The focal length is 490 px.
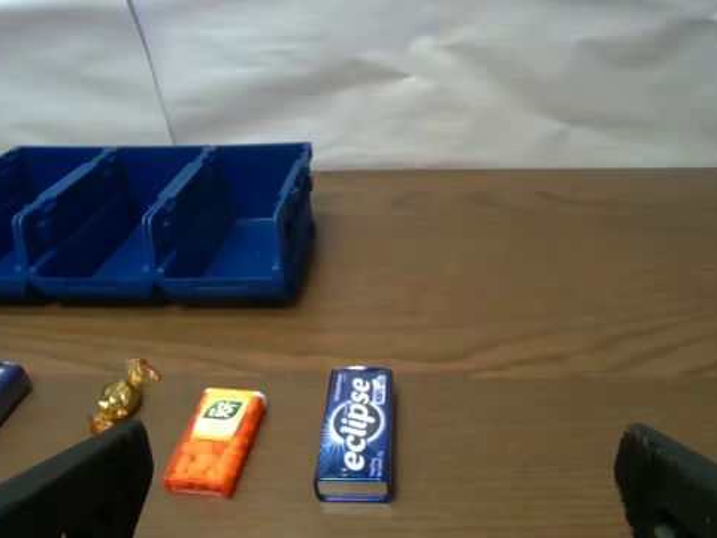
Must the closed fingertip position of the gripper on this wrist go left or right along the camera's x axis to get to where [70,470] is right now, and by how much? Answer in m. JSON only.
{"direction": "left", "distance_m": 0.050}

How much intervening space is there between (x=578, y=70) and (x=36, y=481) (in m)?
0.589

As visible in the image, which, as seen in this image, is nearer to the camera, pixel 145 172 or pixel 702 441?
pixel 702 441

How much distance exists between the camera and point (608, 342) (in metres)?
0.341

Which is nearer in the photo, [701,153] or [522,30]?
[522,30]

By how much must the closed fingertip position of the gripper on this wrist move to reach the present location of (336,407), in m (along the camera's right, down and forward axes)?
(-0.019, 0.048, 0.182)

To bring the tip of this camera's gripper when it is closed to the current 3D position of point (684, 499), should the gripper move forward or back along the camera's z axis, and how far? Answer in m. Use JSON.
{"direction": "back", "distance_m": 0.025}

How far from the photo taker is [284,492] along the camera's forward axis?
266 millimetres

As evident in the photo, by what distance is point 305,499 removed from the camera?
26.2 cm

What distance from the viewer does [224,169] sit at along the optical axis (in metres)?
0.489

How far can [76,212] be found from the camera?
0.433 metres

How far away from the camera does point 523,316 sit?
0.372 metres

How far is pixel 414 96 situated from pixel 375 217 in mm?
154

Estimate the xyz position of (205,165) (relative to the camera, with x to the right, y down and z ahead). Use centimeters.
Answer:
(-13.7, -9.4, 45.2)

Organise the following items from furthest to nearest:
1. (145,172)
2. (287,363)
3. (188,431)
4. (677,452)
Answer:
(145,172), (287,363), (188,431), (677,452)

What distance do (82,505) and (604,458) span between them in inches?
10.70

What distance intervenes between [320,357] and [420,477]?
0.115m

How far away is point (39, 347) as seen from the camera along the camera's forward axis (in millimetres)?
378

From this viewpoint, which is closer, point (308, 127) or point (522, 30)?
point (522, 30)

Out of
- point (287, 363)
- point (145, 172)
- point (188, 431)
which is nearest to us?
point (188, 431)

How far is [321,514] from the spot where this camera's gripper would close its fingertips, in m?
0.184

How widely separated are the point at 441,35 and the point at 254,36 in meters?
0.200

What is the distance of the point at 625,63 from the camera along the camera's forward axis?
0.514 meters

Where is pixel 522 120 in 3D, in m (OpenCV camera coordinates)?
(0.190, -0.173, 0.558)

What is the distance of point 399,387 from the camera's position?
0.321 metres

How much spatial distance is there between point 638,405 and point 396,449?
15.6cm

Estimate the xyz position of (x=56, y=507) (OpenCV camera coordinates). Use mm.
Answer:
(-44, 35, 73)
